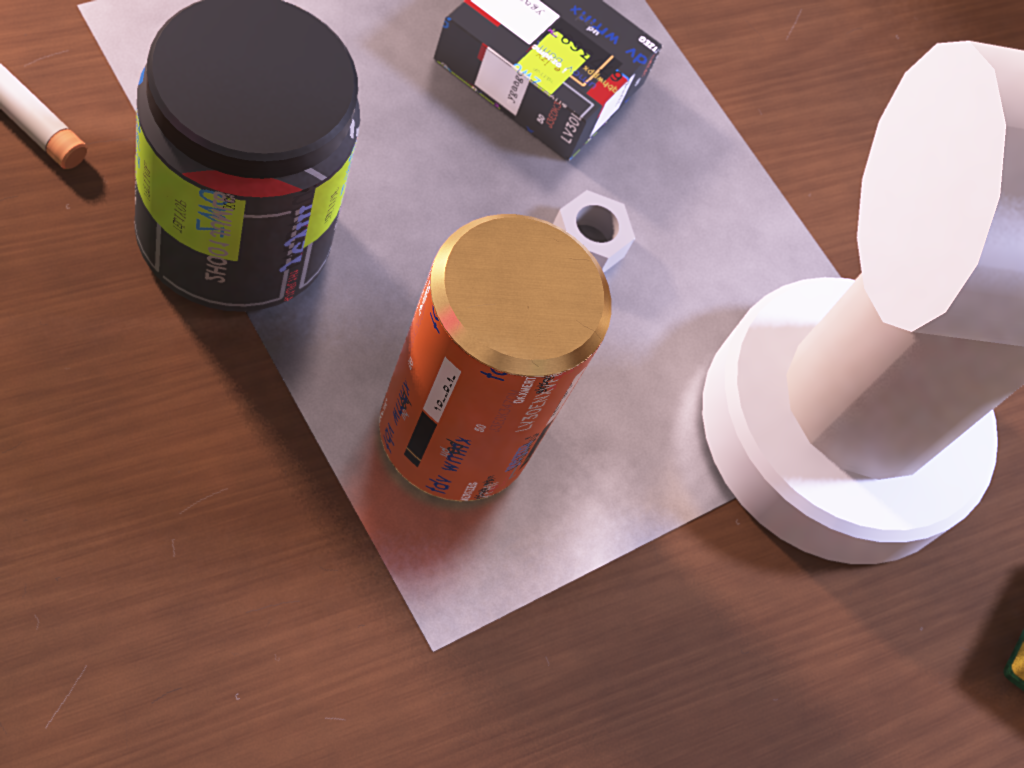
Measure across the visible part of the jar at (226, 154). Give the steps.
Physical span: about 8.1 cm
Edges: (136, 153), (352, 157)
Span in pixels = sqrt((352 - 136)^2 + (157 - 153)^2) = 216 px
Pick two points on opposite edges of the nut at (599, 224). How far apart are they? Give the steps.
Physical span: about 3.3 cm
Edges: (574, 200), (626, 250)
Span in pixels = sqrt((626 - 574)^2 + (250 - 200)^2) = 72 px
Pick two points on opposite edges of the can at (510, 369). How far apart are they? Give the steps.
Physical span: about 6.3 cm
Edges: (412, 320), (567, 397)
Span in pixels = sqrt((567 - 412)^2 + (397 - 320)^2) = 173 px
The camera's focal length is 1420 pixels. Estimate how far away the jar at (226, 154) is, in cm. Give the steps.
Depth = focal length * physical span / span in pixels = 1420 * 8.1 / 216 = 53.2 cm
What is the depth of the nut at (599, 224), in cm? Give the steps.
Depth = focal length * physical span / span in pixels = 1420 * 3.3 / 72 = 65.1 cm
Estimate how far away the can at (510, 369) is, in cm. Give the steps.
Depth = focal length * physical span / span in pixels = 1420 * 6.3 / 173 = 51.7 cm
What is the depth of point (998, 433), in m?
0.673
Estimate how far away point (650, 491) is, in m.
0.614
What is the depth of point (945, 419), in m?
0.551
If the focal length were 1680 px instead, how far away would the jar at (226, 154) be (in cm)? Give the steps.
Depth = focal length * physical span / span in pixels = 1680 * 8.1 / 216 = 63.0 cm
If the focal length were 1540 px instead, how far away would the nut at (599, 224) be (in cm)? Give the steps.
Depth = focal length * physical span / span in pixels = 1540 * 3.3 / 72 = 70.6 cm
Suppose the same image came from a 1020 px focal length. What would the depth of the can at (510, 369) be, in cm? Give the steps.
Depth = focal length * physical span / span in pixels = 1020 * 6.3 / 173 = 37.1 cm
